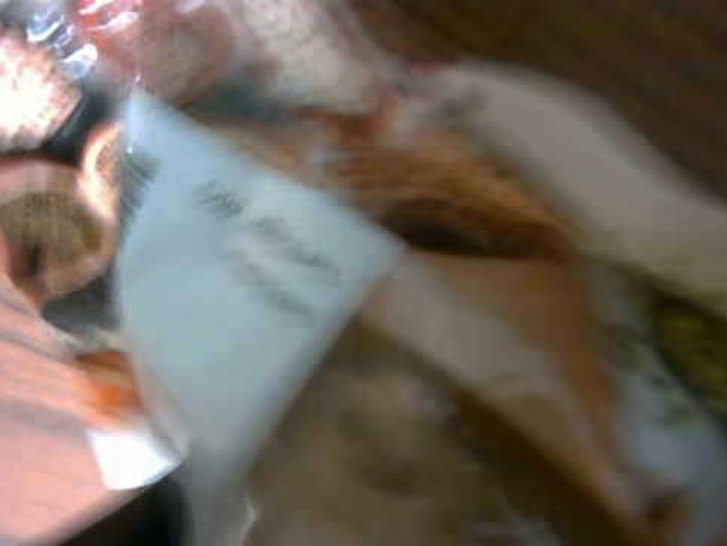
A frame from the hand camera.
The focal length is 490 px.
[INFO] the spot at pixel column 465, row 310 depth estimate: 0.07 meters
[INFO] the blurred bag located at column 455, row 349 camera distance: 0.07 meters
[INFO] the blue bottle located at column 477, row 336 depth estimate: can't see any blue bottle
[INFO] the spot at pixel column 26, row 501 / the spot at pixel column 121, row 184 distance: 0.09 meters
